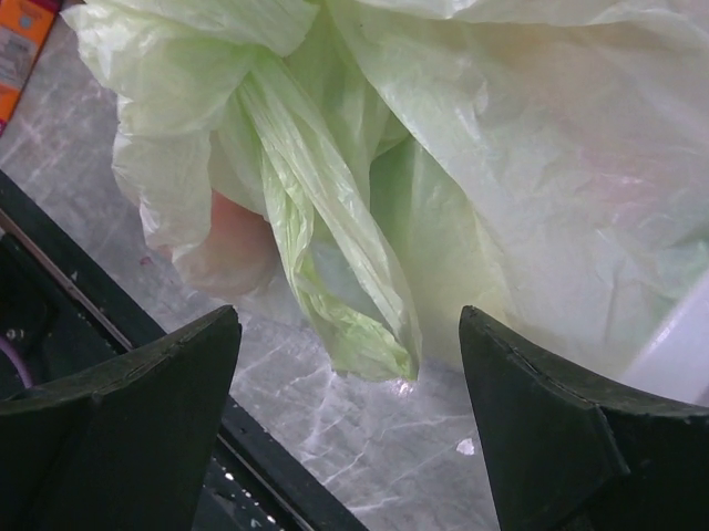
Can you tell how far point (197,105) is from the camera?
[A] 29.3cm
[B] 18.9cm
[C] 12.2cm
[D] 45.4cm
[C] 12.2cm
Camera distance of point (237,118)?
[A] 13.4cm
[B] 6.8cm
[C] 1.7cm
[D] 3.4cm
[A] 13.4cm
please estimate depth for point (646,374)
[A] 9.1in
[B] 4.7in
[B] 4.7in
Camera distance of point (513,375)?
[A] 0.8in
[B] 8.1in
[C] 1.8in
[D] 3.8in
[D] 3.8in
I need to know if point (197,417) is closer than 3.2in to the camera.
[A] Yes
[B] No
[B] No
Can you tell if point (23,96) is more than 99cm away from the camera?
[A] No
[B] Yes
[A] No
